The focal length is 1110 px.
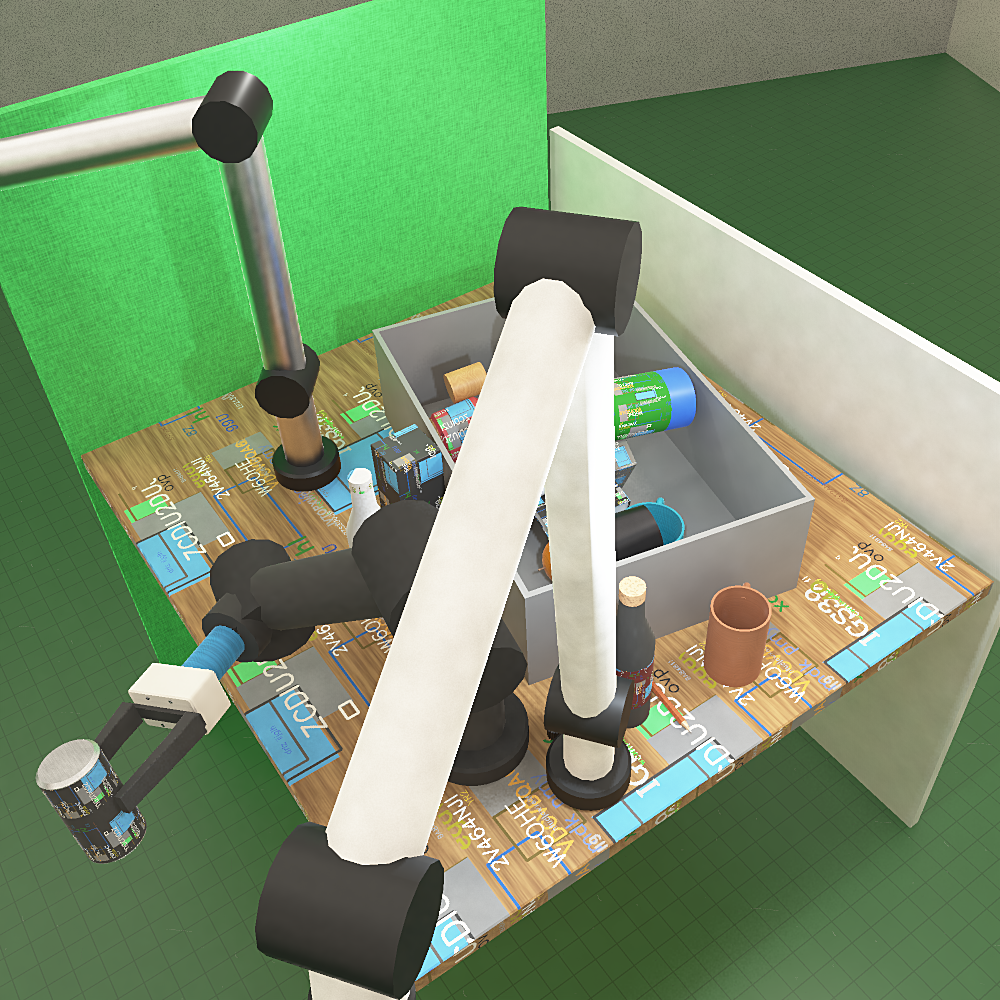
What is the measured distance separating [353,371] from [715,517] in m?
0.689

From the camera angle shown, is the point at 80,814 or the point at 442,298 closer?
the point at 80,814

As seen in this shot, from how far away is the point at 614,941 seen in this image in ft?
6.122

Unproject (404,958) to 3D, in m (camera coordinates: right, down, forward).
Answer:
(-0.052, 0.251, 0.607)

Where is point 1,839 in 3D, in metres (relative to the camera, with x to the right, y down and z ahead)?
(-0.927, 0.631, 2.057)

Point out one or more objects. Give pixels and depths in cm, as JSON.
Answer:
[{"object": "cylinder", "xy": [465, 382], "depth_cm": 168.4}, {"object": "bottle", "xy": [635, 647], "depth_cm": 126.6}]

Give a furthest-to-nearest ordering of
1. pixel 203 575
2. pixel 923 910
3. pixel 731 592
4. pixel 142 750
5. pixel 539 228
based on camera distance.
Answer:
pixel 142 750 > pixel 923 910 > pixel 203 575 > pixel 731 592 > pixel 539 228

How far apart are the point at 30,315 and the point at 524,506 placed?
1188mm

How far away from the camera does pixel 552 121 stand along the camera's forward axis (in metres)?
4.073

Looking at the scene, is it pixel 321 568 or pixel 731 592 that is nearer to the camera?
pixel 321 568

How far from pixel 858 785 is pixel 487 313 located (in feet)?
3.654

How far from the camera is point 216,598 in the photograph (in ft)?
4.475

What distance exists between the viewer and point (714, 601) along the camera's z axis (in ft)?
4.496

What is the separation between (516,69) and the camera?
1856 millimetres

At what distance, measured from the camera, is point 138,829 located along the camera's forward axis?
1.152 m

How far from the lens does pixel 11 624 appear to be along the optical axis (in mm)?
2435

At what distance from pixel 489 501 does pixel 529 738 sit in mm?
750

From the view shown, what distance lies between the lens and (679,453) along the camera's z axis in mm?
1723
